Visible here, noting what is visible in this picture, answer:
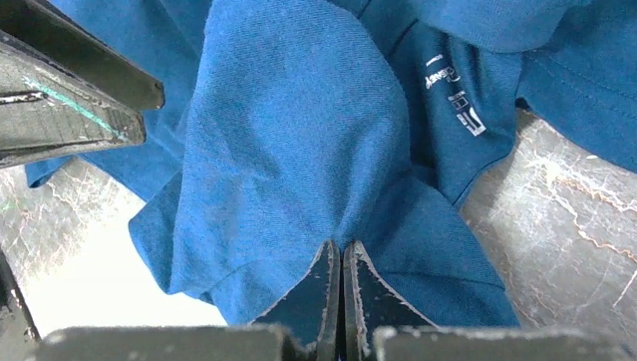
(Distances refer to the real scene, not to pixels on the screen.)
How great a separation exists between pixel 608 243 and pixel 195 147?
0.158m

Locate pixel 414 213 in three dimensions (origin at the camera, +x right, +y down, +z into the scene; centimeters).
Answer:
(3.6, 1.3, 15.9)

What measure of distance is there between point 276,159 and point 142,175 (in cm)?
15.3

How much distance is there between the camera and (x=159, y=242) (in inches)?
8.48

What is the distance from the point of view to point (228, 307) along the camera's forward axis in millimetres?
194

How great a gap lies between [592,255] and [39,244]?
0.361 metres

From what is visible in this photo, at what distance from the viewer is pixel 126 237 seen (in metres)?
0.286

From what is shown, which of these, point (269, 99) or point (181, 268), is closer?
point (269, 99)

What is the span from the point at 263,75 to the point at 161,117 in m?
0.133

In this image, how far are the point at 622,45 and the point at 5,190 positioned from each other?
16.63 inches

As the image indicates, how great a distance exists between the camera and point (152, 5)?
254 mm

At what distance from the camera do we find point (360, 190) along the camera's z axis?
145mm

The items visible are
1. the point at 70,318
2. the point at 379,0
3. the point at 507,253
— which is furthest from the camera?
the point at 70,318

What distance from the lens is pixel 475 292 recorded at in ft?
0.499

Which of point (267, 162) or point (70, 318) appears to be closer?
point (267, 162)

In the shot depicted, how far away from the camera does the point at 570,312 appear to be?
0.158 m

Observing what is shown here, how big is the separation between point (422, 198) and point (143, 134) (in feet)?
0.380

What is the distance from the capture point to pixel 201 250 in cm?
19.1

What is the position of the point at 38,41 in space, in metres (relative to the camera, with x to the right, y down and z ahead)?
(-0.119, -0.059, 0.194)

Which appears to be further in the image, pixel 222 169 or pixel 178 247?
pixel 178 247

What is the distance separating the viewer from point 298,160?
152 mm

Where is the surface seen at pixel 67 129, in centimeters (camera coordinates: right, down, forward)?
(-9.7, -2.0, 17.3)

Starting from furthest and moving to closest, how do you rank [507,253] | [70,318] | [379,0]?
[70,318] → [379,0] → [507,253]
